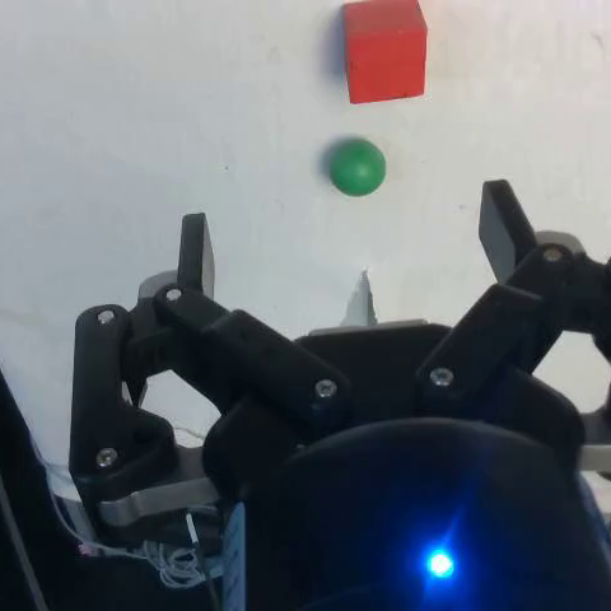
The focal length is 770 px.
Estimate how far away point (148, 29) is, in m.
0.544
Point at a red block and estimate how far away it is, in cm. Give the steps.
Location: (385, 31)
Opposite edges: (345, 52), (426, 49)
Size in the image = √((426 − 345)² + (52 − 49)²) = 81 px
Real size ≈ 5.2 cm
Distance from the camera = focal length × real size ÷ size in the image = 770 × 5.2 ÷ 81 = 49.4 cm
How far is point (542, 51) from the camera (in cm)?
55.2
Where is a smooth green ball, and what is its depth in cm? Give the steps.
Location: (357, 162)
Opposite edges: (357, 139), (357, 195)
Size in the image = 195 − 139 = 56 px
Real size ≈ 4.2 cm
Distance from the camera = focal length × real size ÷ size in the image = 770 × 4.2 ÷ 56 = 57.8 cm
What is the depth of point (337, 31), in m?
0.543
